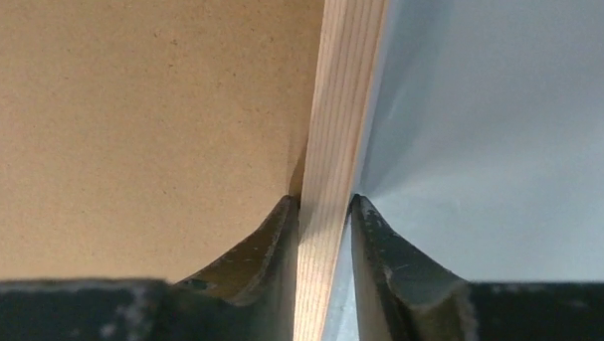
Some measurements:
I want to know how far the backing board at 100,64 is from the camera. Answer: 15.2 cm
What is the depth value of the point at 275,96? Answer: 13.7 cm
How distant is the backing board at 100,64 from the point at 221,171? Answer: 5.6 cm
depth from camera for the point at 286,297 Answer: 11.0 cm
Is the distance from the camera to the point at 23,81 greater than the distance to the point at 402,57? Return a boolean. Answer: True
Compared to the point at 471,109, how much farther from the lens is the point at 70,119? Answer: 4.8 cm
The point at 221,171 is how far from the camera? Answer: 16.1 cm
